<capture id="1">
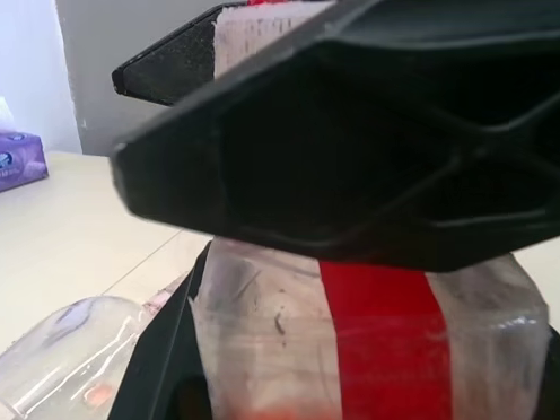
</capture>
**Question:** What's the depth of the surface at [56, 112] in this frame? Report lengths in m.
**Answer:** Looks like 0.811 m.

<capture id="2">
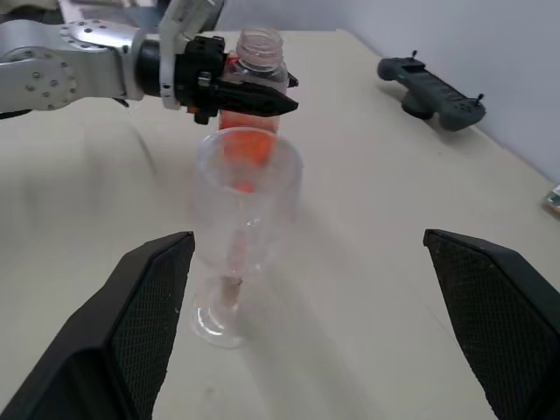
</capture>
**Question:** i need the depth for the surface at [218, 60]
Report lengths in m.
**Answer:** Somewhere near 0.300 m.

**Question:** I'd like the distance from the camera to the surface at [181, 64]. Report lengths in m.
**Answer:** Estimated at 0.296 m.

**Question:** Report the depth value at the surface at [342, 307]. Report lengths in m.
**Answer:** It's roughly 0.324 m from the lens.

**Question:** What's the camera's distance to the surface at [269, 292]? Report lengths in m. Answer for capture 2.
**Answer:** It's roughly 0.321 m from the lens.

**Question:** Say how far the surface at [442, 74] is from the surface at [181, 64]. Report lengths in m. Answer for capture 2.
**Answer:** Close to 0.584 m.

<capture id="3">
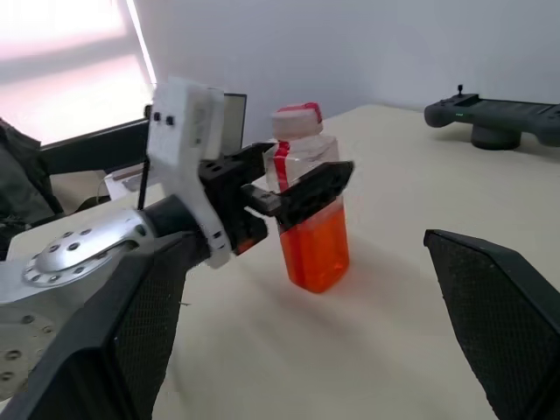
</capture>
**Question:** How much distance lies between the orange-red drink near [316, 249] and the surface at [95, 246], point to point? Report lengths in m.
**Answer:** Around 0.167 m, point to point.

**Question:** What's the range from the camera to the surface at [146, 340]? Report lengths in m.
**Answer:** 0.068 m from the camera.

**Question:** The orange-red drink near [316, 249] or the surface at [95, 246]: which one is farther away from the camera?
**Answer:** The orange-red drink near [316, 249] is the farther one.

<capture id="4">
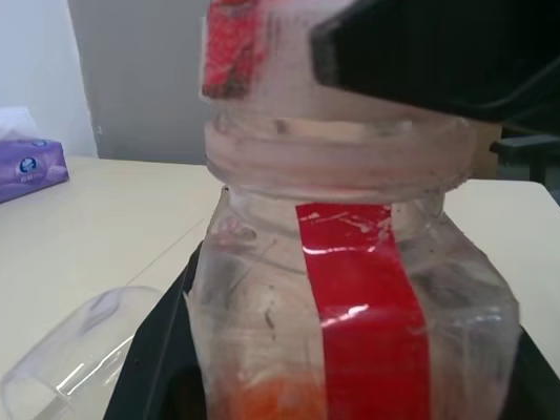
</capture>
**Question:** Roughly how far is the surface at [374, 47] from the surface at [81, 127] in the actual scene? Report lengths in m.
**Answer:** I'd say 0.872 m.

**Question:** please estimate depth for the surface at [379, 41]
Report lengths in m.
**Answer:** The surface at [379, 41] sits about 0.060 m away.

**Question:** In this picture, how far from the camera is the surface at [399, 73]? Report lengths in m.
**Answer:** About 0.062 m from the camera.

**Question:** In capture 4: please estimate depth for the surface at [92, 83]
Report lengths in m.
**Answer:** It's about 0.804 m away.

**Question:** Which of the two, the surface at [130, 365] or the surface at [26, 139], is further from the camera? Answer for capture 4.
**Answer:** Farther: the surface at [26, 139]

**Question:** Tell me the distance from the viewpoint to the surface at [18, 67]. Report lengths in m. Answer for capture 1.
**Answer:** 0.732 m or so.

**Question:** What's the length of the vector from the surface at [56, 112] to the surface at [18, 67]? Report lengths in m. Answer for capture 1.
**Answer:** Somewhere around 0.101 m.

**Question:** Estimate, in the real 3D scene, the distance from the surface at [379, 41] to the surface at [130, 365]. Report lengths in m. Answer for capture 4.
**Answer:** Straight line: 0.061 m.

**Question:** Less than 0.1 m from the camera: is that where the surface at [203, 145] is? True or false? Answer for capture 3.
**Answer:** False.

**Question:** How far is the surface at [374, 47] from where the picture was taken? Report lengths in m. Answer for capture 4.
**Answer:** Maybe 0.061 m.

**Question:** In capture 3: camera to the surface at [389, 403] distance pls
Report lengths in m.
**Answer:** 0.211 m.

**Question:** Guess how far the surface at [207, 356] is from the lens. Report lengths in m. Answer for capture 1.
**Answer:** It's about 0.062 m away.

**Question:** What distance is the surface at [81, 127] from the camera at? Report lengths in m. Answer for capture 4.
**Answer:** About 0.817 m from the camera.

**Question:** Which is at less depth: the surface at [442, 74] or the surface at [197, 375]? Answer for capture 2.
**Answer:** It's the surface at [197, 375].

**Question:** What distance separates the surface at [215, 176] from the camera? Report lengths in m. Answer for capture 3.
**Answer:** I'd estimate 0.223 m.

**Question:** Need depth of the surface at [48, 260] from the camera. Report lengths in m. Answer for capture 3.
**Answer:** Its depth is about 0.197 m.

